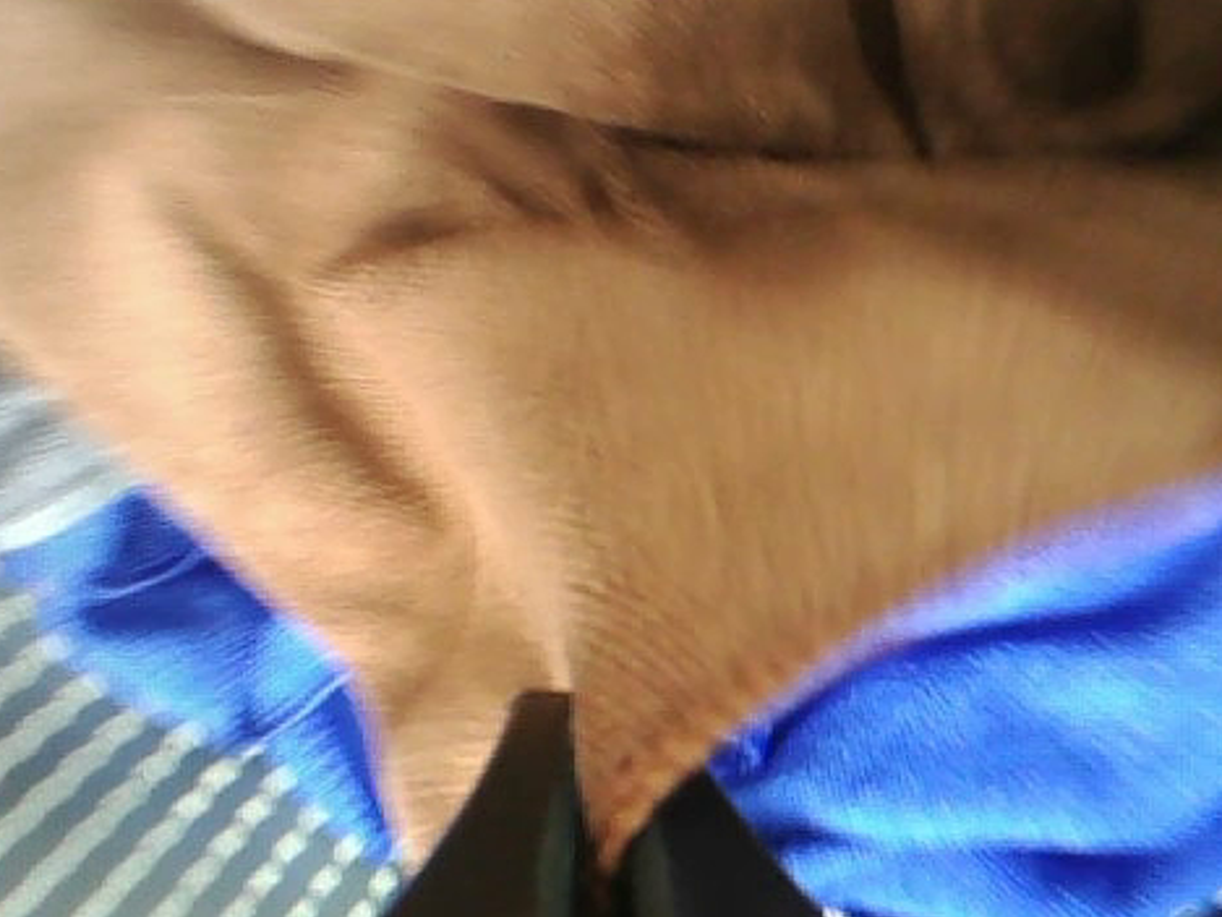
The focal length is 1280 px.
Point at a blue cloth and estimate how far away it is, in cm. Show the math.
Location: (152, 615)
Endpoints: (59, 534), (382, 812)
Span in pixels = √((382 - 59)² + (812 - 534)²) = 426 px
True span ≈ 8.9 cm
Distance = focal length × true span / span in pixels = 1280 × 8.9 / 426 = 26.7 cm
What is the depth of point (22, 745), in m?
0.242
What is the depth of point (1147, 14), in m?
0.174
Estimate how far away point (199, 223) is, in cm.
20.1
